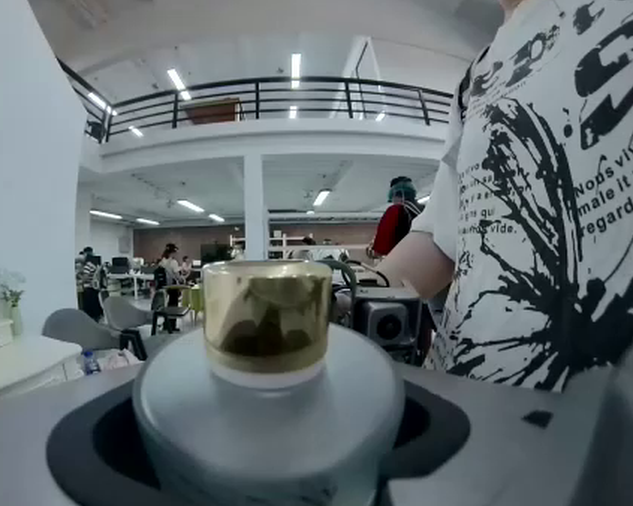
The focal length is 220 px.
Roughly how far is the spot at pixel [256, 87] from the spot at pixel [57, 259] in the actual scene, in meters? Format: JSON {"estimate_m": 3.256}
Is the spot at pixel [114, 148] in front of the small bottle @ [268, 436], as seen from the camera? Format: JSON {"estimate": false}
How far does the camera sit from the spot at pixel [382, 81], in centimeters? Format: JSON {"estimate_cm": 292.7}
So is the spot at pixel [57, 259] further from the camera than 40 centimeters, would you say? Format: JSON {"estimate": true}
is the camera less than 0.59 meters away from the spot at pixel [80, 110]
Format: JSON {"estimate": false}
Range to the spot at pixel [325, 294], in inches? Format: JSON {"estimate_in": 3.1}
